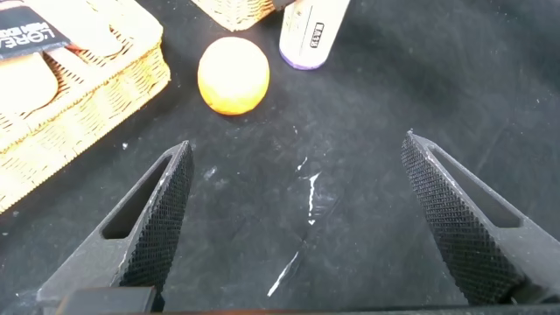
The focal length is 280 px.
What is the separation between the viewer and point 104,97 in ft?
0.825

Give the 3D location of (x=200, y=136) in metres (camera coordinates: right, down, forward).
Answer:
(-0.078, -0.021, 0.298)

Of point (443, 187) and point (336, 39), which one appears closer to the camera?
point (443, 187)

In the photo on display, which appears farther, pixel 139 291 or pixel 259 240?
pixel 259 240

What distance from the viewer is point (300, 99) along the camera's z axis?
338 millimetres

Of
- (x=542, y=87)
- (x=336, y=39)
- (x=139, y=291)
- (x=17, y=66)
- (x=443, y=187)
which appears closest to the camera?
(x=139, y=291)

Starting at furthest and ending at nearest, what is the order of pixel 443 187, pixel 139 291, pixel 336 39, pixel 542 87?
1. pixel 542 87
2. pixel 336 39
3. pixel 443 187
4. pixel 139 291

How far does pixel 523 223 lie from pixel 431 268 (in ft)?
0.807

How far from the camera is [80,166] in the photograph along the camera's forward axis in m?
0.265

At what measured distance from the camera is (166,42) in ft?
1.109

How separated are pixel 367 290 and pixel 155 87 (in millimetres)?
297

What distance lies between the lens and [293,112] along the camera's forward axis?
12.95 inches

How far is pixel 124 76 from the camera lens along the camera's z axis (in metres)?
0.256

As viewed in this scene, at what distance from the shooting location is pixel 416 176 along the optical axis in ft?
0.359

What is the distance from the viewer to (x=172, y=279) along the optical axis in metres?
0.240

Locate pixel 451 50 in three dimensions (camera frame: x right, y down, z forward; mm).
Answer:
(263, -158, 418)

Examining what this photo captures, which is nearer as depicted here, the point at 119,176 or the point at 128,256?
the point at 128,256

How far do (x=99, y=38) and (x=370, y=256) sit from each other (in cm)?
35.4

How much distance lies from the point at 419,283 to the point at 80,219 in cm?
32.3

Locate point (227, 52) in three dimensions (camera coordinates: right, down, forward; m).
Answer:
(-0.044, -0.097, 0.264)

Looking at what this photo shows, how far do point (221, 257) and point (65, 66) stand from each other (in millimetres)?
245

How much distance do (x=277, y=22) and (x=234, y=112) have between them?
0.170 metres

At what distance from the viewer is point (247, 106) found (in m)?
0.288
